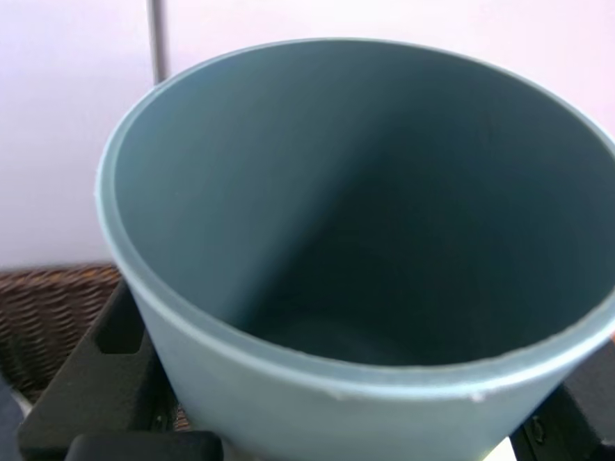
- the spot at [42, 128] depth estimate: 21.9 centimeters
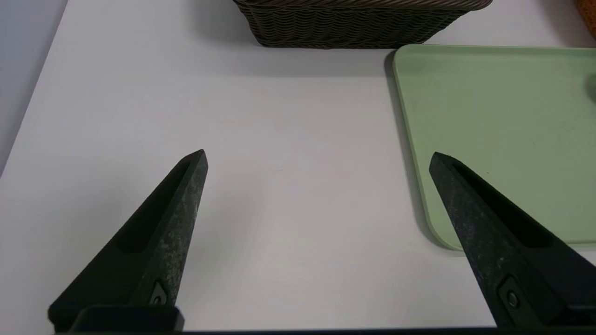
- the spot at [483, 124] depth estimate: 36.1 centimeters
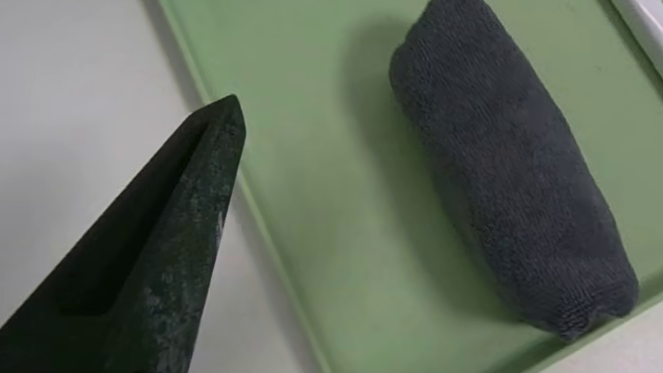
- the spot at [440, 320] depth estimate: 24.3 centimeters
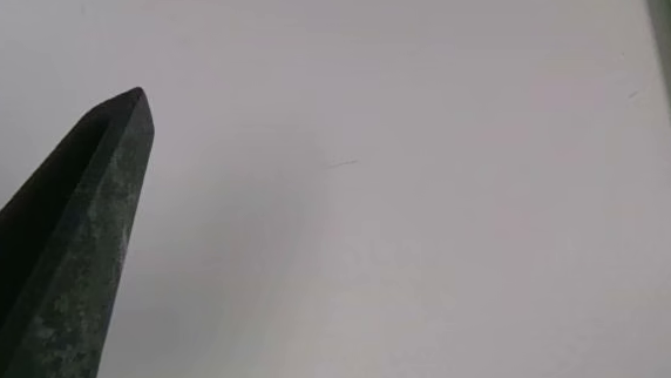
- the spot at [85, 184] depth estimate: 10.0 centimeters
